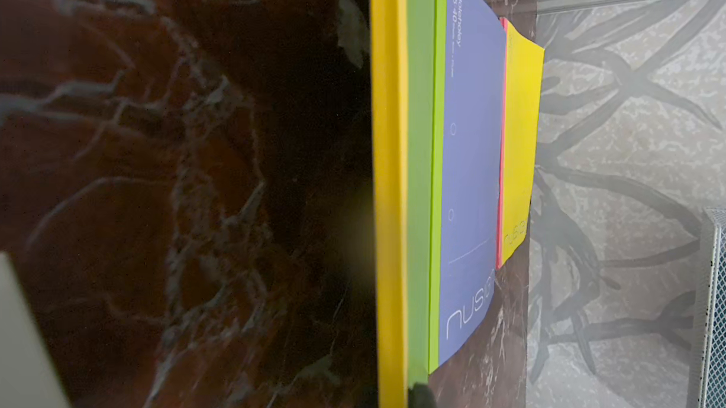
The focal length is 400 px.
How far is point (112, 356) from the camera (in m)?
0.082
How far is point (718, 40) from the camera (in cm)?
50.7
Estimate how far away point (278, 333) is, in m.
0.125
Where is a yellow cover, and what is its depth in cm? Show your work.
Pixel: (523, 52)
Endpoints: (519, 244), (523, 36)
Size in the image = √((523 − 519)² + (244 − 36)²) = 208 px
Real size ≈ 21.0 cm
Depth = focal length × real size / size in the image = 400 × 21.0 / 208 = 40.4 cm
